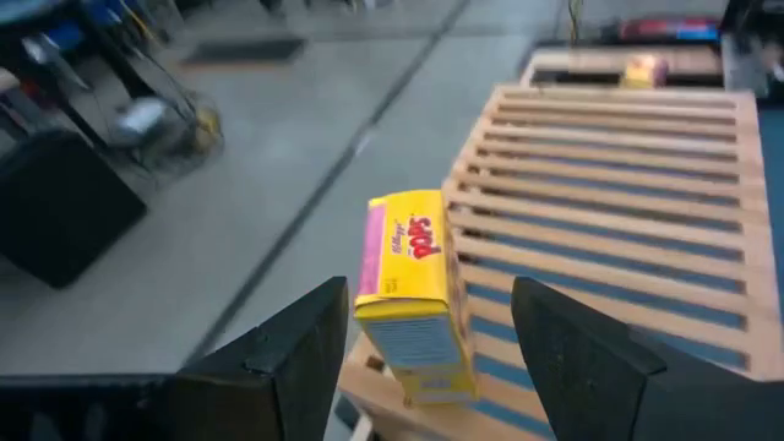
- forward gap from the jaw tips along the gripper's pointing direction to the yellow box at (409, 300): 5.2 cm
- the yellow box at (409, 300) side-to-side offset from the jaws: 0.4 cm to the left
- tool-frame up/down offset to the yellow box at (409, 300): 3.3 cm down
